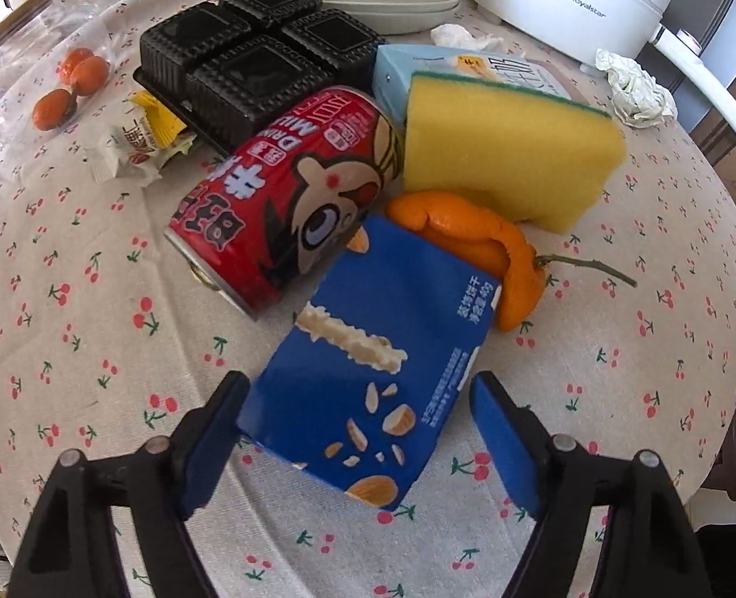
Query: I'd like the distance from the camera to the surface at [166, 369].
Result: 0.116 m
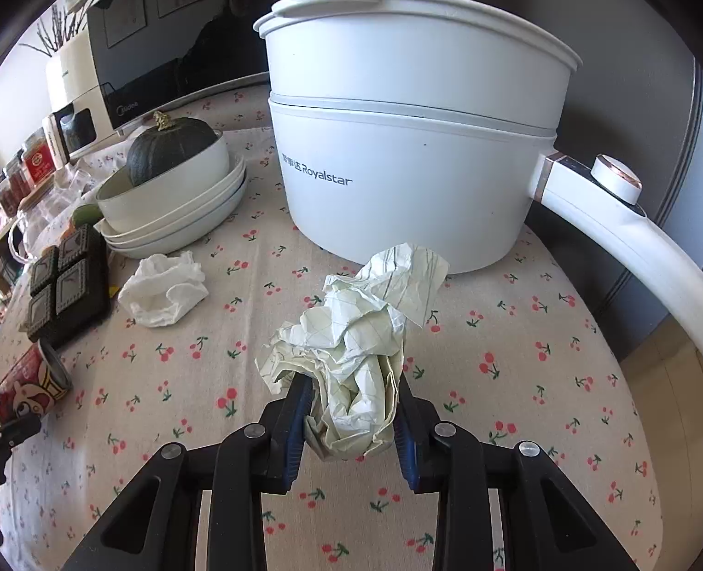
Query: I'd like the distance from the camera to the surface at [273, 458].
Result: 0.065 m
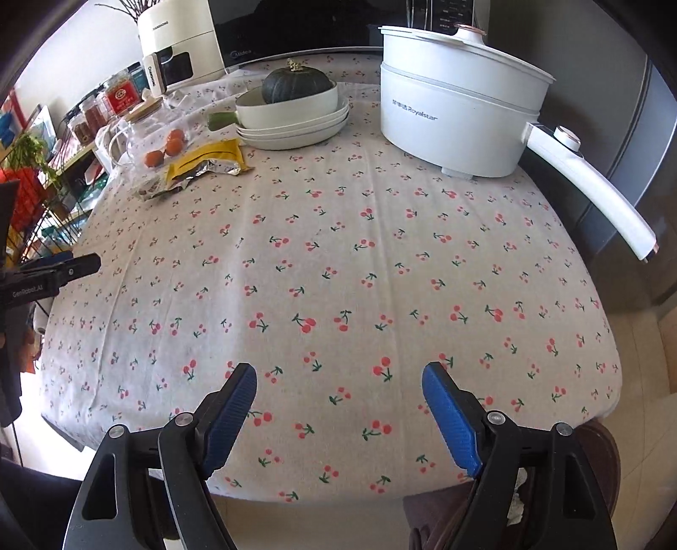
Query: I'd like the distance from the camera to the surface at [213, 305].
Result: 0.209 m
